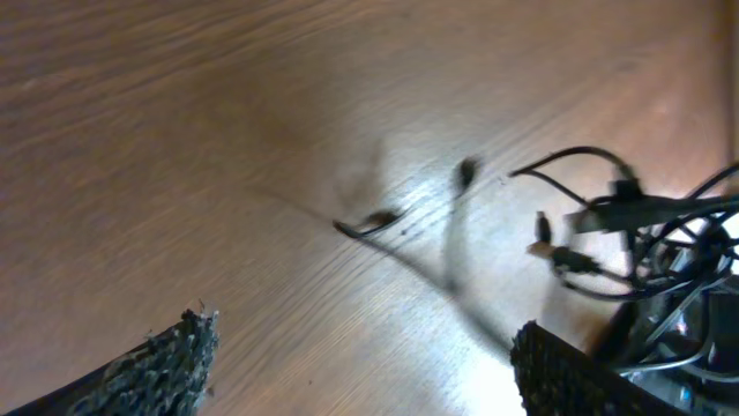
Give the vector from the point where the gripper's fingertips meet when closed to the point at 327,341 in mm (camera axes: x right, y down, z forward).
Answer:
(-29, 58, 162)

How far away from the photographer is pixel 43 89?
0.162 meters

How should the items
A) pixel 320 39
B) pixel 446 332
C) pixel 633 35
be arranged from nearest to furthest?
pixel 320 39 → pixel 446 332 → pixel 633 35

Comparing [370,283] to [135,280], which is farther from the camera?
[370,283]

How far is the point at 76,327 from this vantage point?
0.178m

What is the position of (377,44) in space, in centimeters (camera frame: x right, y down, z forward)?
(0.5, -11.1, 25.4)

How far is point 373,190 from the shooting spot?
26.6cm

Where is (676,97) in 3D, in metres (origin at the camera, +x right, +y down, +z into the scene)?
(0.460, -0.167, 0.558)

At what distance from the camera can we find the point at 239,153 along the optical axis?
8.32 inches

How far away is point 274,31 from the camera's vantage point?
214mm

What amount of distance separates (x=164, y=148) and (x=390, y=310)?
0.189 meters

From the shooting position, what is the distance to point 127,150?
0.595 feet

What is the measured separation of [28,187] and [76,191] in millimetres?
17

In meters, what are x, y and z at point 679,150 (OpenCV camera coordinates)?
(0.491, -0.092, 0.588)

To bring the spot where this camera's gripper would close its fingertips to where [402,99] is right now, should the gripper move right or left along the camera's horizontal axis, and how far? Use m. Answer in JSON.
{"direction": "right", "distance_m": 0.024}

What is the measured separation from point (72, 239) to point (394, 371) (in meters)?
0.231

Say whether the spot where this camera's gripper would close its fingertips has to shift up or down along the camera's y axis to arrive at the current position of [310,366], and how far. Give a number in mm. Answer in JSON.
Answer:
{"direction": "down", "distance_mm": 73}

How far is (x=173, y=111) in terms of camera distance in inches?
7.50

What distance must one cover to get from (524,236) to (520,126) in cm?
10.8

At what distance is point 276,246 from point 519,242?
9.82 inches

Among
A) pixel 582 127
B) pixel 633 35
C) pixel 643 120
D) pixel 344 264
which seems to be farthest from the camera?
pixel 643 120

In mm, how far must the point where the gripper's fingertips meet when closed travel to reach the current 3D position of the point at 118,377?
53

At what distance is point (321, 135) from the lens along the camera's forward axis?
0.781ft

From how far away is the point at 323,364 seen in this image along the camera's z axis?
0.848ft

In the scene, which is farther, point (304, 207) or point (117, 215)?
point (304, 207)

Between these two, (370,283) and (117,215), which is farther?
(370,283)

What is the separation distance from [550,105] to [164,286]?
370 mm
